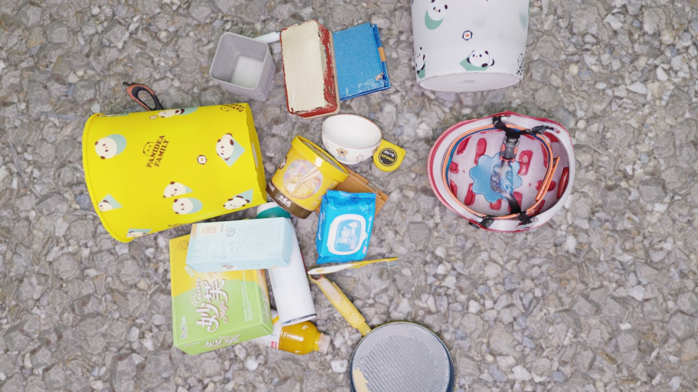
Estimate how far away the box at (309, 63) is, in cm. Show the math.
Opposite edges: (305, 21), (315, 117)
Real span across the view ≈ 18.2 cm
Span in pixels = √((315 − 305)² + (117 − 21)²) = 97 px
Focal length ≈ 500 px
Distance from the camera = focal length × real span ÷ span in pixels = 500 × 18.2 ÷ 97 = 93.8 cm
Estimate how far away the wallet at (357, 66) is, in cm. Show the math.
Opposite edges: (354, 26), (365, 94)
Real span across the view ≈ 13.4 cm
Span in pixels = √((365 − 354)² + (94 − 26)²) = 69 px
Distance from the camera = focal length × real span ÷ span in pixels = 500 × 13.4 ÷ 69 = 97.1 cm
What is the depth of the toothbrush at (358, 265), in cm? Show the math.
Opposite edges: (307, 272), (397, 258)
Real span across the view ≈ 16.7 cm
Span in pixels = √((397 − 307)² + (272 − 258)²) = 91 px
Distance from the camera = focal length × real span ÷ span in pixels = 500 × 16.7 ÷ 91 = 91.8 cm
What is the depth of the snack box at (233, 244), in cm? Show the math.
Opposite edges: (187, 248), (292, 242)
Real span across the view ≈ 18.0 cm
Span in pixels = √((292 − 187)² + (248 − 242)²) = 105 px
Distance from the camera = focal length × real span ÷ span in pixels = 500 × 18.0 ÷ 105 = 85.7 cm
